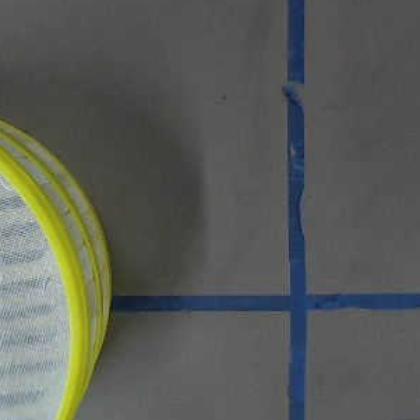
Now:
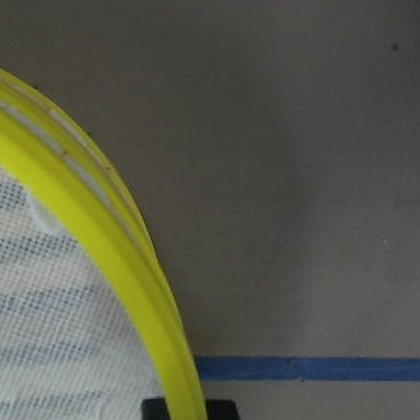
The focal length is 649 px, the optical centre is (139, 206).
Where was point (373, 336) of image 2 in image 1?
[231, 281]
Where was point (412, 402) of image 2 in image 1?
[263, 326]
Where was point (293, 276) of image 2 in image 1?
[175, 243]
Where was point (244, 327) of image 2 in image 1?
[146, 276]
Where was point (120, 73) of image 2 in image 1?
[59, 123]
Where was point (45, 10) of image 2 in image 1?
[14, 89]
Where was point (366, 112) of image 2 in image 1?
[210, 137]
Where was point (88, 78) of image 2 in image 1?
[41, 127]
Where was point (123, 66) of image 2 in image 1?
[61, 118]
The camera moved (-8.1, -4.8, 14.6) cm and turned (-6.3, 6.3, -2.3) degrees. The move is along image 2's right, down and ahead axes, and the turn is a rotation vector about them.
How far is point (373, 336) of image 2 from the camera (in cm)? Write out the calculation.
Match in image 1: (231, 281)
Lens distortion: small
Without the rotation = (231, 281) rotated by (6.3, -6.3, 2.3) degrees = (157, 211)
Parallax in x = 157 - 373 = -216 px
Pixels from centre = 157 - 139 = 18 px
Depth = (focal length * move right - pixels from centre * move ahead) / parallax = (649 * (-8.1) - 18 * 14.6) / (-216) = (-5256.9 - 262.8) / (-216) = -5519.7 / (-216) = 25.6 cm
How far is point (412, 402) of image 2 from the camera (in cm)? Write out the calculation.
Match in image 1: (263, 326)
Lens distortion: small
Without the rotation = (263, 326) rotated by (6.3, -6.3, 2.3) degrees = (186, 255)
Parallax in x = 186 - 412 = -226 px
Pixels from centre = 186 - 139 = 47 px
Depth = (focal length * move right - pixels from centre * move ahead) / parallax = (649 * (-8.1) - 47 * 14.6) / (-226) = (-5256.9 - 686.2) / (-226) = -5943.1 / (-226) = 26.3 cm
